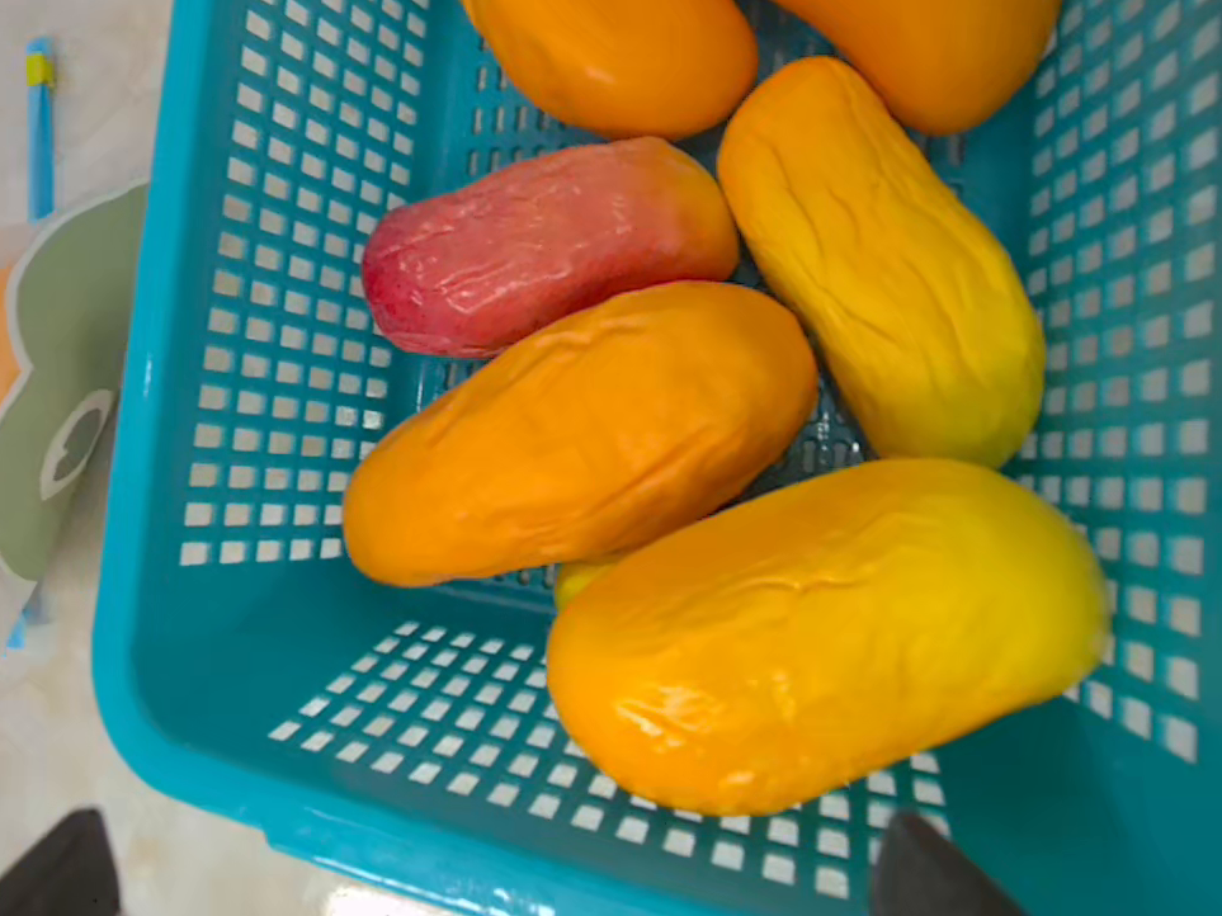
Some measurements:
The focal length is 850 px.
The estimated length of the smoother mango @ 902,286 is 0.111 m.
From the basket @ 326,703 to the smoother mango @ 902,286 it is 0.186 m.
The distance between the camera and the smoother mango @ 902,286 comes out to 0.211 m.
